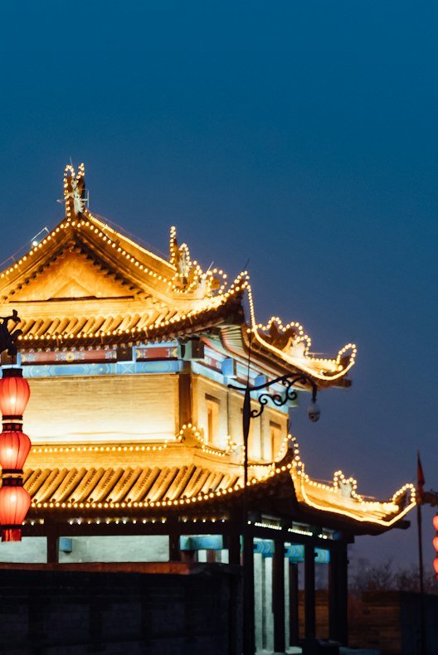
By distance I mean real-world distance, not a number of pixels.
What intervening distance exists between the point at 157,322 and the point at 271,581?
829 cm

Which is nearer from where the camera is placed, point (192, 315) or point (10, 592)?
point (10, 592)

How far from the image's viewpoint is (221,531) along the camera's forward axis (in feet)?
127

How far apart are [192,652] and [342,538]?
16.2 meters

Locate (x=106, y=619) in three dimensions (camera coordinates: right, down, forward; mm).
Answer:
(-1995, 5196, 26867)

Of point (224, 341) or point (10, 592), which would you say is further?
point (224, 341)

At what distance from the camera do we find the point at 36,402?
1645 inches

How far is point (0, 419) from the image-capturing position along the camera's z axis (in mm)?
42623

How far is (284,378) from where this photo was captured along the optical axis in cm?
3193

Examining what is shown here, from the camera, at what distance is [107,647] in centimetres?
2672

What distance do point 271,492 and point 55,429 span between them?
7733mm

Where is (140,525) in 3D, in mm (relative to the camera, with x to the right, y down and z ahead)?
(-2007, 5070, 38835)

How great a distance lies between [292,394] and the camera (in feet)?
154

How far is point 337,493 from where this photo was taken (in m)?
44.0

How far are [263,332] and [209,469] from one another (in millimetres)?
7542

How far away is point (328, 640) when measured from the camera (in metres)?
39.6

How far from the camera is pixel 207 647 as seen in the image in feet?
106

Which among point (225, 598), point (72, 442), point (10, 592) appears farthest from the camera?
point (72, 442)

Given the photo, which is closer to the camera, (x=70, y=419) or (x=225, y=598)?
(x=225, y=598)

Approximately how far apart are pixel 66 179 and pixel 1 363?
5.40m

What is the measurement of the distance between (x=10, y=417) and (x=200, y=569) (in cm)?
568

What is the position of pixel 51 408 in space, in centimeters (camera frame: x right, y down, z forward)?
(-458, 222, 4157)

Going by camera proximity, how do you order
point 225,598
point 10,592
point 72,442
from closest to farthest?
point 10,592, point 225,598, point 72,442
